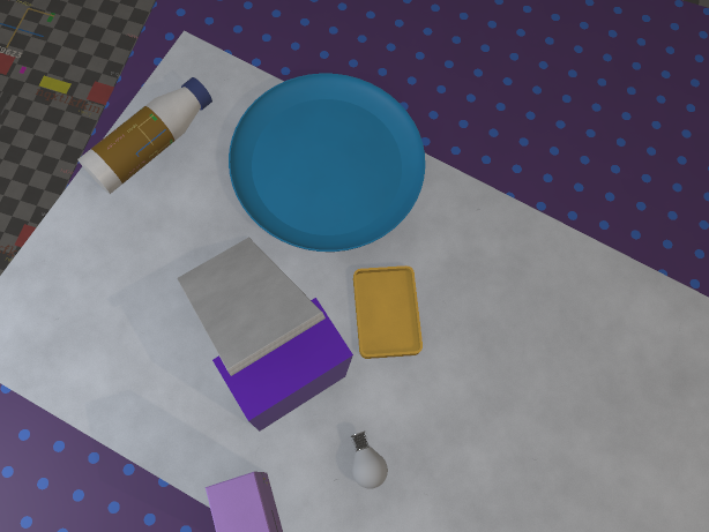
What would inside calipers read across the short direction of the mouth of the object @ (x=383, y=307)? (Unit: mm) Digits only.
53

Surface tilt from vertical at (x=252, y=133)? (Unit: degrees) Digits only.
67

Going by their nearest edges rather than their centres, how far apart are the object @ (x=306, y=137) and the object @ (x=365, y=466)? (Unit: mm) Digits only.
165

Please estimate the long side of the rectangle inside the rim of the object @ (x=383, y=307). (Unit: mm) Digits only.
79

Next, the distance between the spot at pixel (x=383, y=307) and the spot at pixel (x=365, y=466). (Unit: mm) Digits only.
147

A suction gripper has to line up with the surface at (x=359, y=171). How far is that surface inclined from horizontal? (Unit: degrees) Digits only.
0

